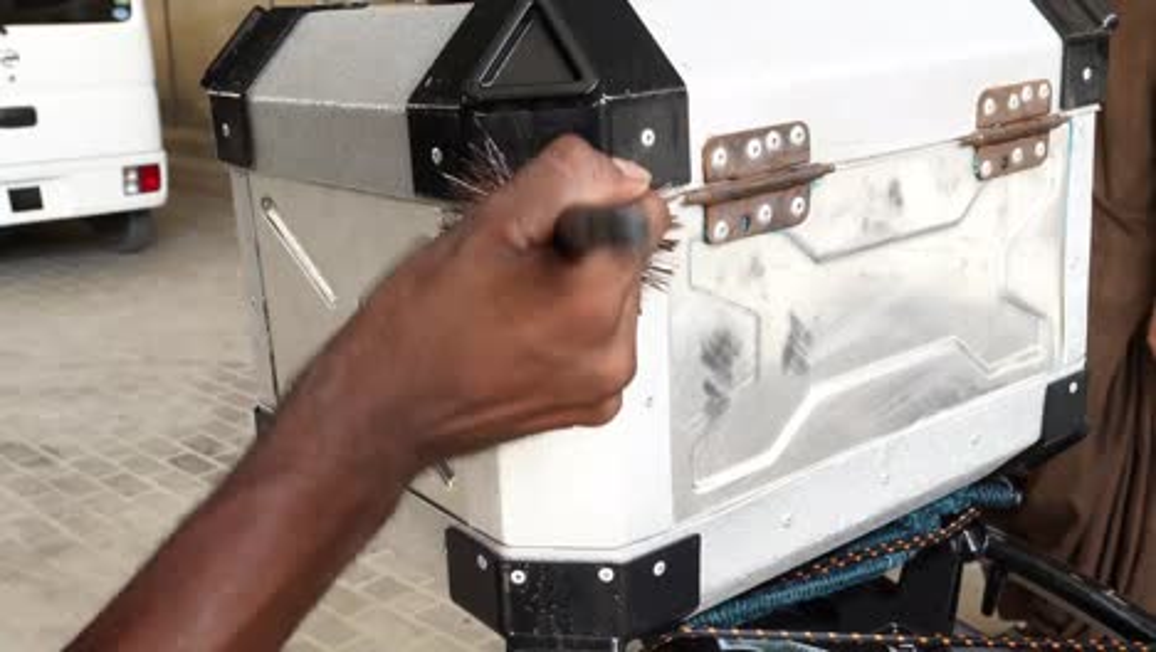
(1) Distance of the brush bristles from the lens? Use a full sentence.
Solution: In camera coordinates, the brush bristles have a depth of 1086 mm.
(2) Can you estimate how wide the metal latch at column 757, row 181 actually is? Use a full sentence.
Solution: The breadth of the metal latch at column 757, row 181 is about 66 mm.
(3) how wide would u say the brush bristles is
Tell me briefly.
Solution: The width of the brush bristles is 51 mm.
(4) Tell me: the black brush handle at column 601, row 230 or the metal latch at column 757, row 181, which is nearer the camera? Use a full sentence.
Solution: Of the black brush handle at column 601, row 230 and the metal latch at column 757, row 181, the lower depth value goes to the black brush handle.
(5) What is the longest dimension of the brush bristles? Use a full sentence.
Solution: A ruler laid along the brush bristles would read about 138 mm.
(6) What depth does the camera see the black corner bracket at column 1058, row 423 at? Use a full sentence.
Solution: The camera sees the black corner bracket at column 1058, row 423 at a depth of 1431 mm.
